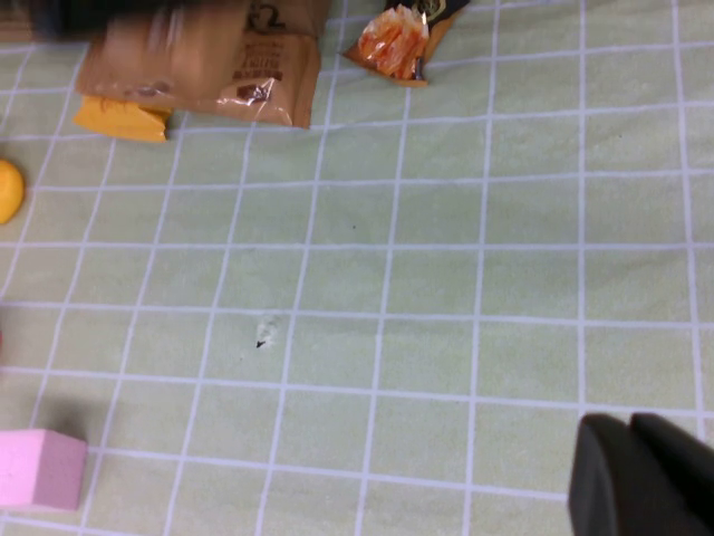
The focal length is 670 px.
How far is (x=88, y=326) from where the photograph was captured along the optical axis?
0.390 m

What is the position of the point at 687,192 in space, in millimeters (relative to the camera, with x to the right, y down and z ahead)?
(162, -44, 332)

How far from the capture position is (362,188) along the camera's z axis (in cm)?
38.0

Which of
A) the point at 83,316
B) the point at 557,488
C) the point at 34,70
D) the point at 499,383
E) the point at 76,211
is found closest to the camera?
the point at 557,488

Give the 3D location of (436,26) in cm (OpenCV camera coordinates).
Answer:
(4.7, -14.8, 39.2)

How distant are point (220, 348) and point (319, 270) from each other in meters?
0.068

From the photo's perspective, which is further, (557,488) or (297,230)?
(297,230)

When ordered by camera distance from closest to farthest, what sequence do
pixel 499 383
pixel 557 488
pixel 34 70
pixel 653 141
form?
pixel 557 488 < pixel 499 383 < pixel 653 141 < pixel 34 70

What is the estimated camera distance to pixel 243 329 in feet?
1.193

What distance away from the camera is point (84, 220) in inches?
16.64

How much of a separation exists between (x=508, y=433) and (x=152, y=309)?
20.6cm

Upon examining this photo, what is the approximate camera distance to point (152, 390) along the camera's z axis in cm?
36.4

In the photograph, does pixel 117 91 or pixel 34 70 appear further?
pixel 34 70

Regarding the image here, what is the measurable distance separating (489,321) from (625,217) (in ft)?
0.277

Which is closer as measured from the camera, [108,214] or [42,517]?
[42,517]

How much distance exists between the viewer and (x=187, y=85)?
40.6 cm

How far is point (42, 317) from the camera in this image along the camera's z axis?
401 millimetres

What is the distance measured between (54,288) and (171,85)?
0.460 feet

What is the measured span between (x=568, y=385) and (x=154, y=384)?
0.212 meters

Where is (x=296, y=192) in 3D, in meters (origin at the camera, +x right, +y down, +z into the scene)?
(-0.034, -0.053, 0.390)

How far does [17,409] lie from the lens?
0.381m

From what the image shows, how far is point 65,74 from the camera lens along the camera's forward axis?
18.84 inches

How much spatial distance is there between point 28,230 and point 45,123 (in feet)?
0.273
